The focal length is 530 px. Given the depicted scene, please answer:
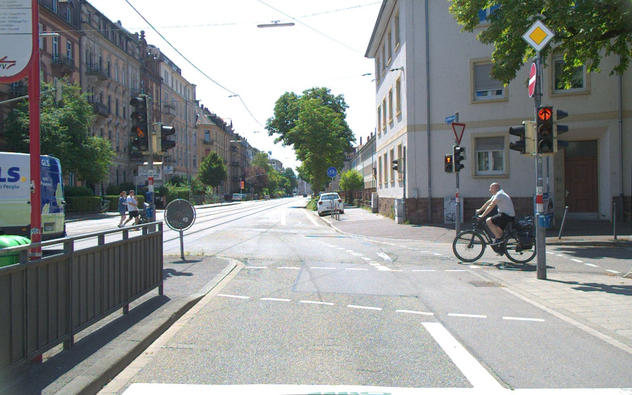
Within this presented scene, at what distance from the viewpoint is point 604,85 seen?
66.6 feet

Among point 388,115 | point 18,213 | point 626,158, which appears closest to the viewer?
point 18,213

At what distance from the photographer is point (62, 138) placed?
34.8 meters

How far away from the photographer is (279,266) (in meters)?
11.3

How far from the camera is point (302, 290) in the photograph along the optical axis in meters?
8.63

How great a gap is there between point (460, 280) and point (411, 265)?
7.38 feet

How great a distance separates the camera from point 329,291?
27.9 feet

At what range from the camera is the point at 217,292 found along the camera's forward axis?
8353 mm

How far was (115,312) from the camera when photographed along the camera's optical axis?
574cm

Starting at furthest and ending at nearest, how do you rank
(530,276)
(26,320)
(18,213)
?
1. (18,213)
2. (530,276)
3. (26,320)

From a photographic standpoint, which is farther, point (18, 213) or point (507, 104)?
point (507, 104)

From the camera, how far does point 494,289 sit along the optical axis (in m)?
8.86

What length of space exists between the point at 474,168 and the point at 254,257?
13093 millimetres

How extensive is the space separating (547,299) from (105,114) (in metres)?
51.7

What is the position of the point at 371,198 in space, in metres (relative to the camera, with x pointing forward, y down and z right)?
(41.34, 0.35, 3.90)

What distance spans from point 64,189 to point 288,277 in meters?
7.68

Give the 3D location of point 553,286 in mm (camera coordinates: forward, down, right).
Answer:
(8950, 1478, 3905)

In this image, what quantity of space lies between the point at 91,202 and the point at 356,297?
36426mm

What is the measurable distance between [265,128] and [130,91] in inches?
666

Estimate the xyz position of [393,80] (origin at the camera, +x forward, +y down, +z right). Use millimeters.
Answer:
(27067, -5504, 3679)

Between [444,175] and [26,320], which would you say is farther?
[444,175]

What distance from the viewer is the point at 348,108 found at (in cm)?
6394

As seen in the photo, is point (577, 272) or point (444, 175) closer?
point (577, 272)
